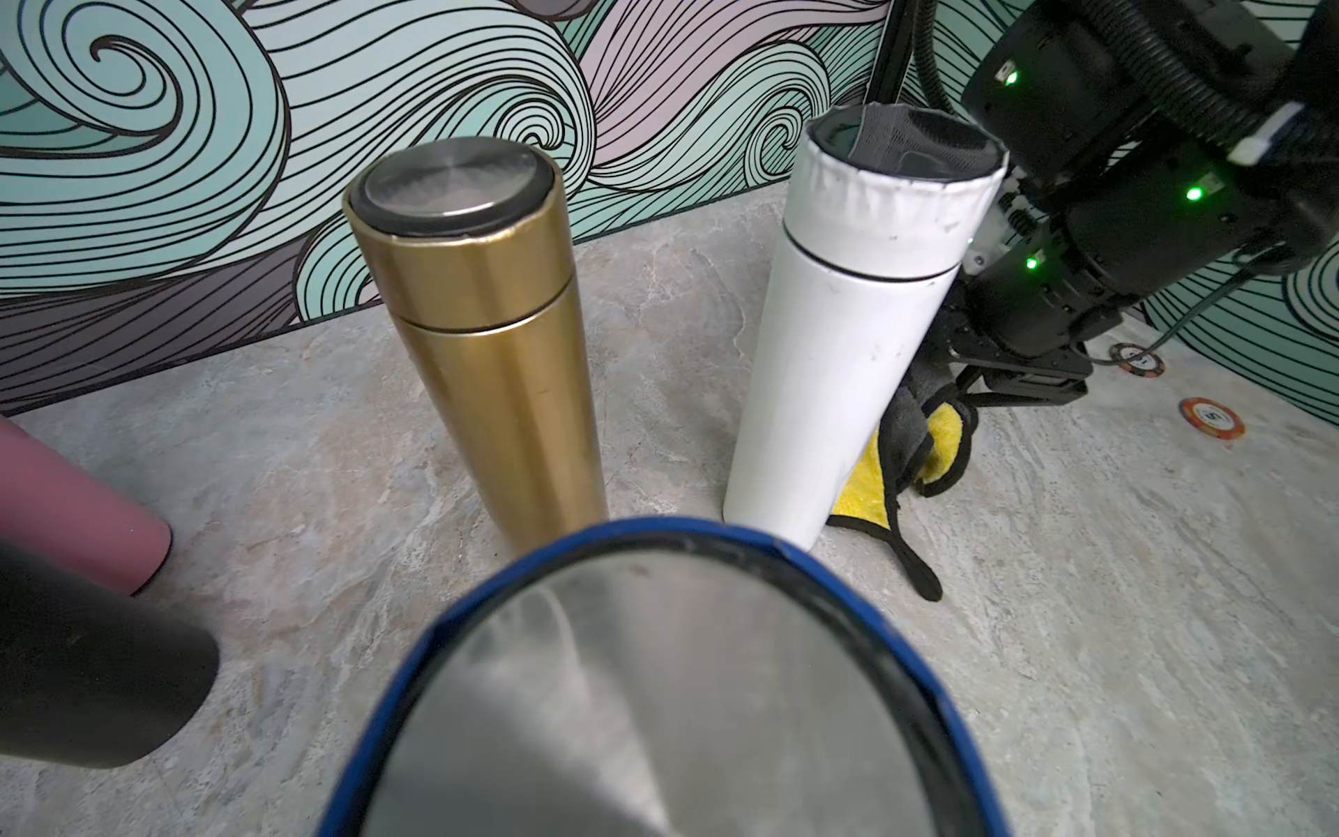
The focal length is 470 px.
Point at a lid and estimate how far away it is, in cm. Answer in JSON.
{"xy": [462, 184], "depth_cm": 13.4}
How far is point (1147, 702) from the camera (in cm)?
25.8
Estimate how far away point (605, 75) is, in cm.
47.8
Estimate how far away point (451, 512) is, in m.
0.32
